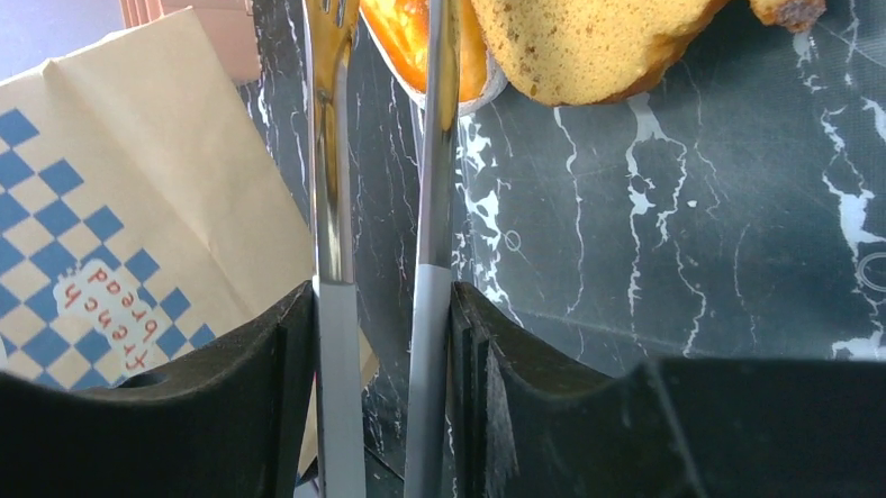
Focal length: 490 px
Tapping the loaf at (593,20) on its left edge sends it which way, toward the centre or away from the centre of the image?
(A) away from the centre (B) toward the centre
A
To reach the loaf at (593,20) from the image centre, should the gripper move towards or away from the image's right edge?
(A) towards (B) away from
A
